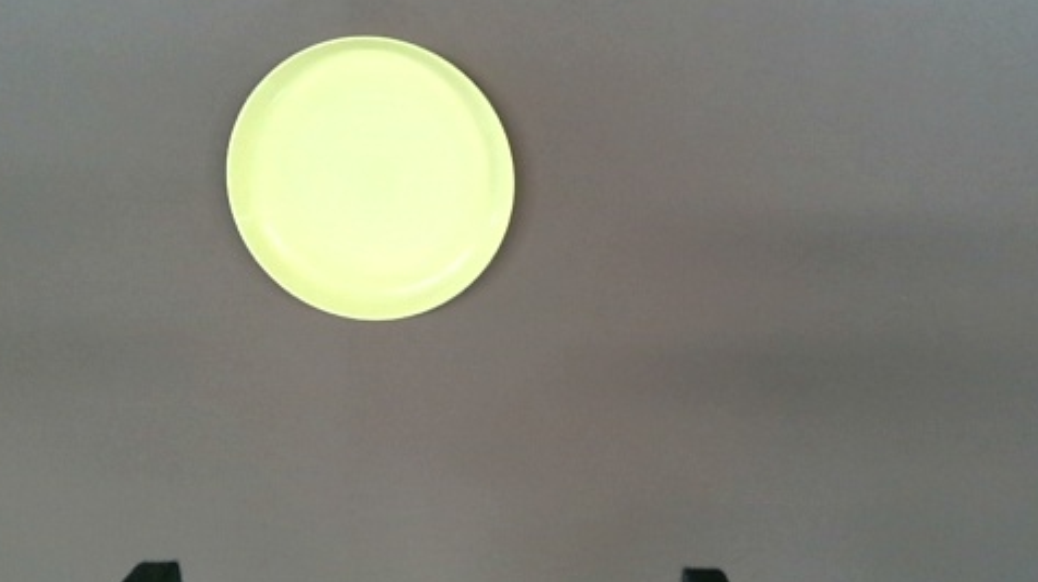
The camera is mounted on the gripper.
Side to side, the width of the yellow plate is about 18cm.
